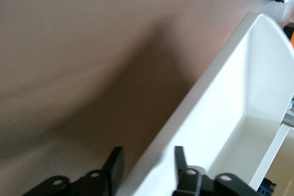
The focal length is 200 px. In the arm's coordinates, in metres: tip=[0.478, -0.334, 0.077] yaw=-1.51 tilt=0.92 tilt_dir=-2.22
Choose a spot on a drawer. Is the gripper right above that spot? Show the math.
Drawer: pixel (251, 76)
Where the gripper would land: (94, 107)
Offset right in the picture: about 0.186 m
Offset up in the picture: about -0.007 m (as if seen from straight overhead; perspective puts the point's pixel above the landing spot)
Picture right, in the arm's axes = (cos(yaw), sin(yaw)) = (cos(-1.51), sin(-1.51)) = (0.061, -0.998)
Picture up, in the arm's axes = (-sin(yaw), cos(yaw)) = (0.998, 0.061)
Move = offset right * picture right + offset up * picture up = 0.186 * (0.061, -0.998) + (-0.007) * (0.998, 0.061) = (0.004, -0.186) m
Goal = tip + move = (0.478, -0.334) + (0.004, -0.186) = (0.482, -0.520) m
Length of the move = sqrt(0.004^2 + (-0.186)^2) = 0.186 m
Lined up (within 0.02 m)? 0.186 >= 0.02, so no
